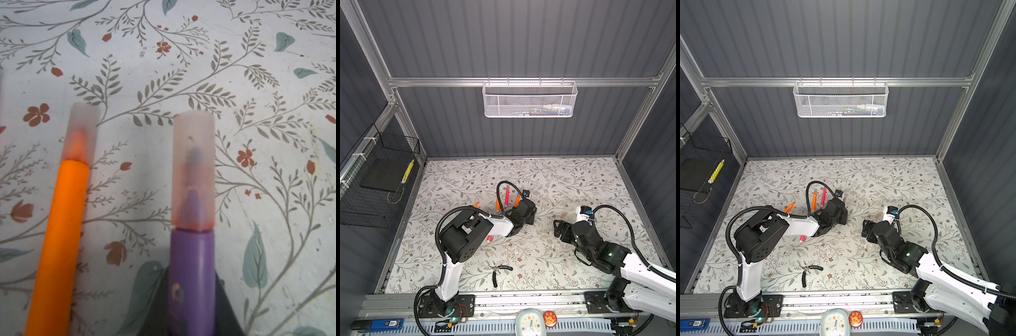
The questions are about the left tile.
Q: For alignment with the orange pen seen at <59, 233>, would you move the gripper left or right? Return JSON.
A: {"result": "left"}
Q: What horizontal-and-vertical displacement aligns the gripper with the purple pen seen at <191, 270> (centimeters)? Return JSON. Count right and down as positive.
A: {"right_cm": 0.1, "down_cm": -3.7}
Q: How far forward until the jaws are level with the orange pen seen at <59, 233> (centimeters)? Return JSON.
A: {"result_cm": 0.7}
